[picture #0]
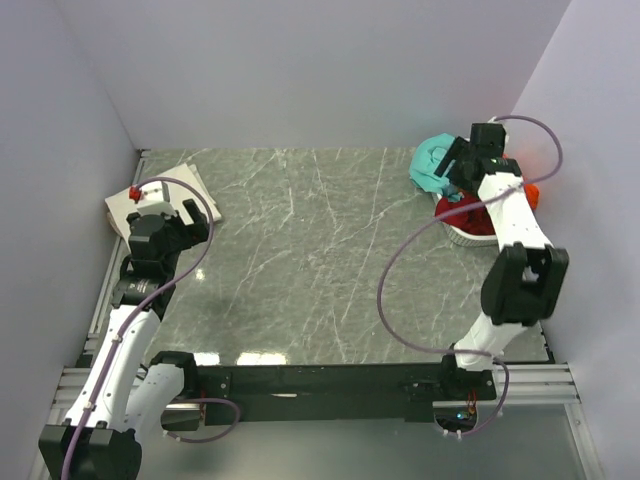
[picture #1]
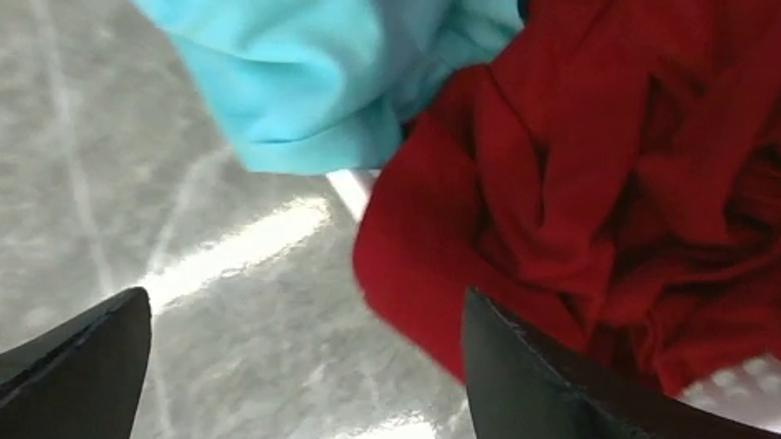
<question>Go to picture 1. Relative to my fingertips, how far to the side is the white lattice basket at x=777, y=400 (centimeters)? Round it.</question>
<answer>Right by 16 cm</answer>
